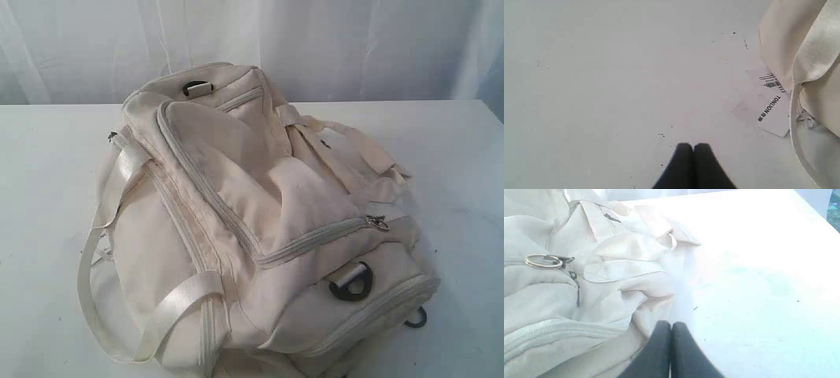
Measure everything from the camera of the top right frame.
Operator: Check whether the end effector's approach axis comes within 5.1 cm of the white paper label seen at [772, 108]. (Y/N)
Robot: N
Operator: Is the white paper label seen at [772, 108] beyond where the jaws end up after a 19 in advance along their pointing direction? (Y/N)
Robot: N
